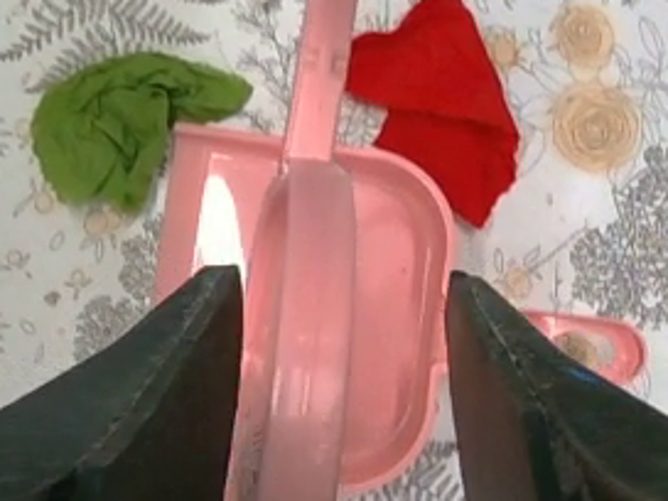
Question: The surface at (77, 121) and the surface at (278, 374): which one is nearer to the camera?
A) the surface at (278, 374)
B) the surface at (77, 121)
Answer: A

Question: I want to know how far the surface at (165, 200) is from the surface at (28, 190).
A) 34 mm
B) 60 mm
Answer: B

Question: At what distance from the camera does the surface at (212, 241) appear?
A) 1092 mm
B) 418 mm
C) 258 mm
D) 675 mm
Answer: B

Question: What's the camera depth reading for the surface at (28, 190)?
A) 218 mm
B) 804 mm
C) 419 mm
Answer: C

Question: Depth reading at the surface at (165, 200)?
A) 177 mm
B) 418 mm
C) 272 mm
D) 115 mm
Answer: B

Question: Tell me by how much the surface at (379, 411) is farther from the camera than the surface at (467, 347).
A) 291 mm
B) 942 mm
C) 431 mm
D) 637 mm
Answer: A

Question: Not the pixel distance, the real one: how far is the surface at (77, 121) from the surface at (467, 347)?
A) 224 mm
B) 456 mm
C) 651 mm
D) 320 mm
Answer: D

